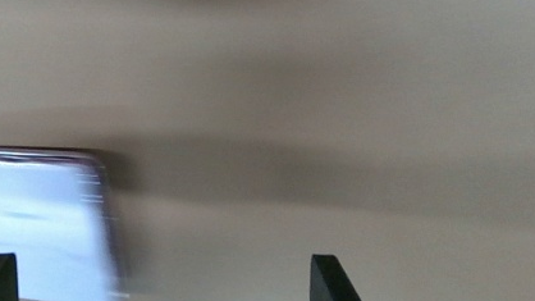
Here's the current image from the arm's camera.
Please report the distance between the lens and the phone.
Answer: 235 mm
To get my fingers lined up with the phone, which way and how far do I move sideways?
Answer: left by 67 mm
